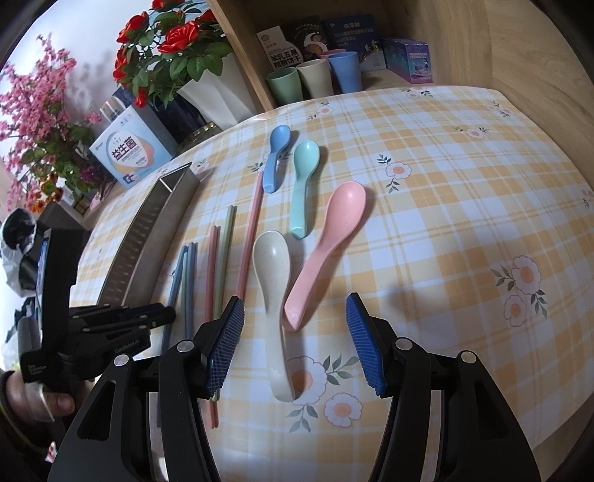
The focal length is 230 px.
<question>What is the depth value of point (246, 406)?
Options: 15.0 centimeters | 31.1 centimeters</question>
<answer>15.0 centimeters</answer>
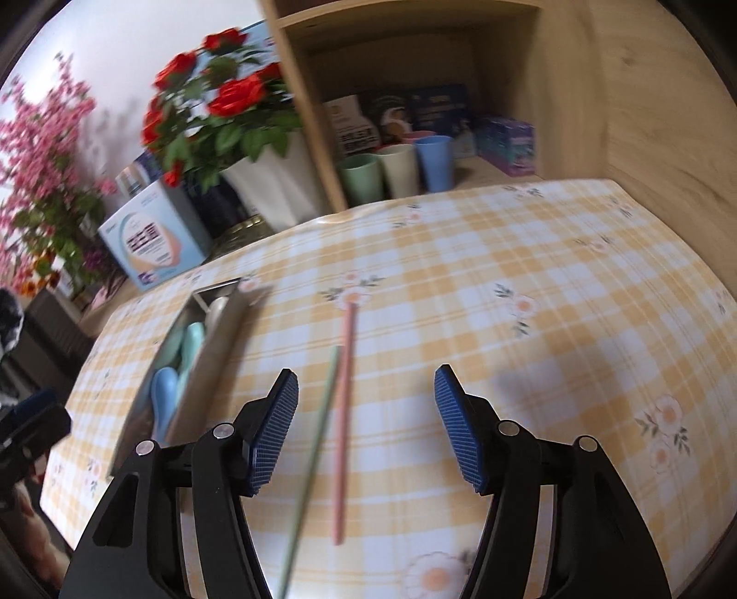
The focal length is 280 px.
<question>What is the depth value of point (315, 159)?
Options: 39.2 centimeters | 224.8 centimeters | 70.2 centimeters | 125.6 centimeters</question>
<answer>39.2 centimeters</answer>
